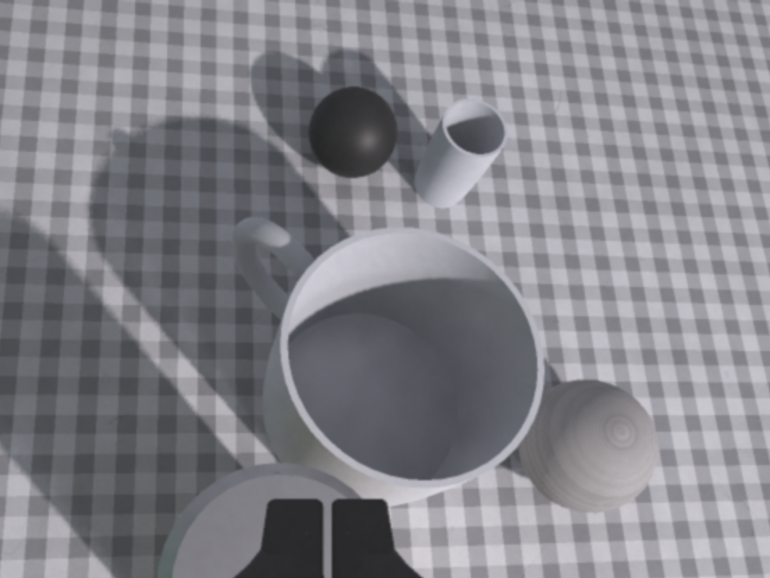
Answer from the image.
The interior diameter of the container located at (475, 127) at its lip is 28 millimeters.
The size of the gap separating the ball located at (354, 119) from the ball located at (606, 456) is 130 millimeters.
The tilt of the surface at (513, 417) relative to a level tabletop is 90 deg.
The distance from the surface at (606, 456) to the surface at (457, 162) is 143 millimeters.
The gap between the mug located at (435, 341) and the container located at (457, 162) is 61 millimeters.
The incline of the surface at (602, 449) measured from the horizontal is 22 deg.
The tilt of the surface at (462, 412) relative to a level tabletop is 84 deg.
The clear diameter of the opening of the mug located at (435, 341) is 92 millimeters.
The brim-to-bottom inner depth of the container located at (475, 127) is 46 millimeters.
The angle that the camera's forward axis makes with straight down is 27 deg.
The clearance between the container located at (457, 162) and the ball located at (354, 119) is 15 millimeters.
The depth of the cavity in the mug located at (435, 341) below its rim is 80 millimeters.
